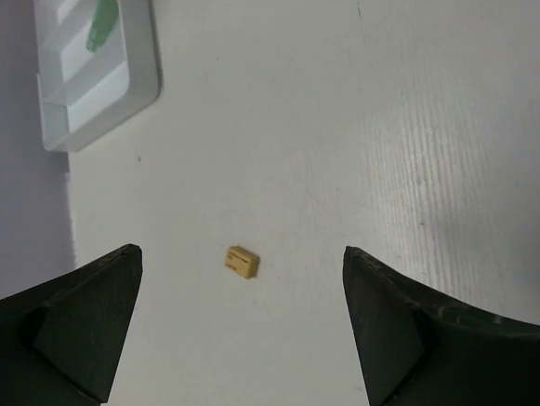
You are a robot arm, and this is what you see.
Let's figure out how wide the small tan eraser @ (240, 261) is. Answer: Around 1.4 inches
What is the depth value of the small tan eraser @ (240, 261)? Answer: Around 14.2 inches
